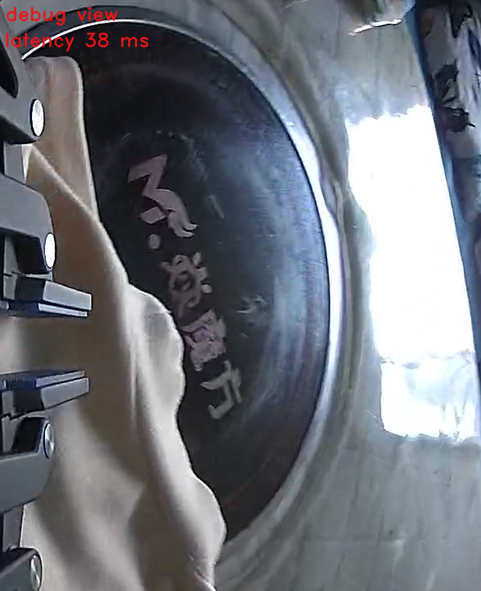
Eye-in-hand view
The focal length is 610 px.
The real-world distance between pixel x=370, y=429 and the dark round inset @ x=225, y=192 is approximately 19.1 centimetres.
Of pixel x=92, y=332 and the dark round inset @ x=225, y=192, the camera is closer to pixel x=92, y=332.
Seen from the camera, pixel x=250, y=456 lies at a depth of 28.2 centimetres.
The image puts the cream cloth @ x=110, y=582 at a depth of 18.4 centimetres.
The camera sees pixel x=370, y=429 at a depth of 37.8 centimetres.
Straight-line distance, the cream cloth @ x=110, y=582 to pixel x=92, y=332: 8.5 centimetres.
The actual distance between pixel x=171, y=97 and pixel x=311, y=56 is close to 13.0 centimetres.
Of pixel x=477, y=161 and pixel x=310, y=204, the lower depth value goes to pixel x=310, y=204.
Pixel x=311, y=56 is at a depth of 34.0 centimetres.
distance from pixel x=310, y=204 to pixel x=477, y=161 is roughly 141.8 centimetres
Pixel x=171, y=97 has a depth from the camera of 24.9 centimetres.
